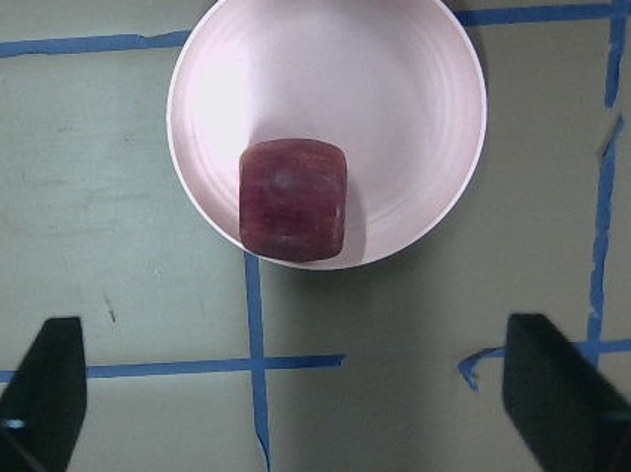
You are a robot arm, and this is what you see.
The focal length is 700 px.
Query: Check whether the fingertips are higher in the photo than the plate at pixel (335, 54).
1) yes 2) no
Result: 2) no
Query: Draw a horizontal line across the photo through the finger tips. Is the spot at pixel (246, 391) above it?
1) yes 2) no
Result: 2) no
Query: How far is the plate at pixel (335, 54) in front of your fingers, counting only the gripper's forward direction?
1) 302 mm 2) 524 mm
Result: 1) 302 mm
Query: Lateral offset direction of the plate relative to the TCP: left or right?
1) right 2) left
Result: 1) right
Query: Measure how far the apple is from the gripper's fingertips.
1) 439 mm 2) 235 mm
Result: 2) 235 mm
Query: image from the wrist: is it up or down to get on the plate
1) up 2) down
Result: 1) up
